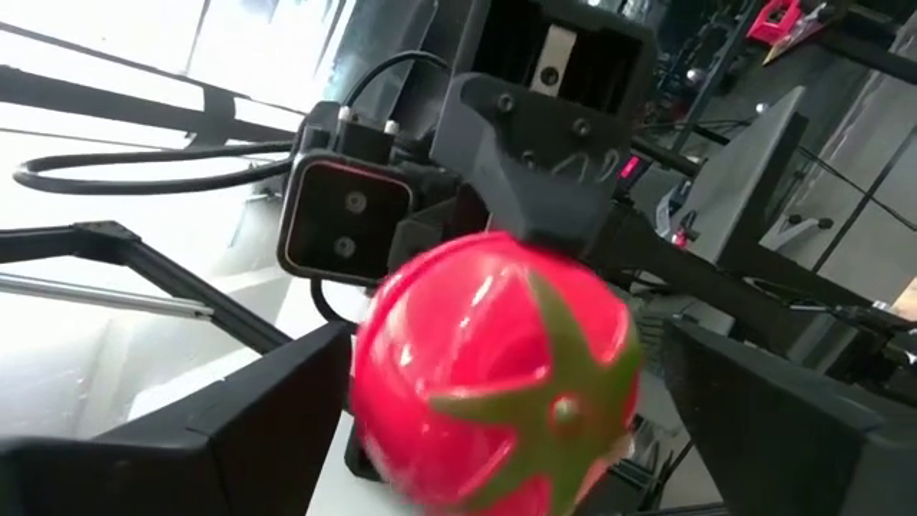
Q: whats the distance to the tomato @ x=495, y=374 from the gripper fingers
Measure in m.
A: about 0.040 m
